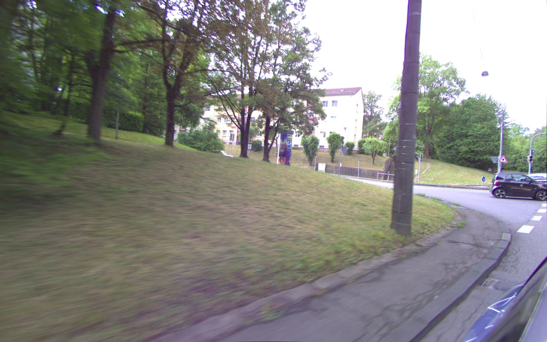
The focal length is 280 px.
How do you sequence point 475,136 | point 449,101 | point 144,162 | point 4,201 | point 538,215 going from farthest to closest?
point 449,101 > point 475,136 > point 538,215 > point 144,162 > point 4,201

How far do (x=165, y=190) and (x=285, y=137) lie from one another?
23.0m

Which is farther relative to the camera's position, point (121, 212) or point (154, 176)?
point (154, 176)

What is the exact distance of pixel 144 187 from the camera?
5593 millimetres

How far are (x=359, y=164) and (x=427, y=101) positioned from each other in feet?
62.0

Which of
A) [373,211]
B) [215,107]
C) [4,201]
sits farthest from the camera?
[215,107]

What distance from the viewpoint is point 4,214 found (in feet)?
11.8

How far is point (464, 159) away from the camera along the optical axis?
51140 millimetres

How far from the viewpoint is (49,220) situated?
3.60 meters

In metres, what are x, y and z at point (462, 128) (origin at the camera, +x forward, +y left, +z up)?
(52.66, -35.89, 7.12)

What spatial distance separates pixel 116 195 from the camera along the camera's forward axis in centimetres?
489

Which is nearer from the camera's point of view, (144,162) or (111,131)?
(144,162)

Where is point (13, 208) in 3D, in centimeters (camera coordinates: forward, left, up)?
(380, 344, -53)

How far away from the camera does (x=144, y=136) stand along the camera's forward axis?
74.4 feet

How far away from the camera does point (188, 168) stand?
8.43 metres

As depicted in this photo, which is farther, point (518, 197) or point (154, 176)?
point (518, 197)

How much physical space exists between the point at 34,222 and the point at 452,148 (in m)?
61.7

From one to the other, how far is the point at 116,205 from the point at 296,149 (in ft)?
153

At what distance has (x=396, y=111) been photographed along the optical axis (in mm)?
58296

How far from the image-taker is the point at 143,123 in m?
27.6

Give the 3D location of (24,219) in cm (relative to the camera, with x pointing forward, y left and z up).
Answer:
(352, 305, -62)

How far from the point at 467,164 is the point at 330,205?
2222 inches

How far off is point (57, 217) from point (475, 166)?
202 ft
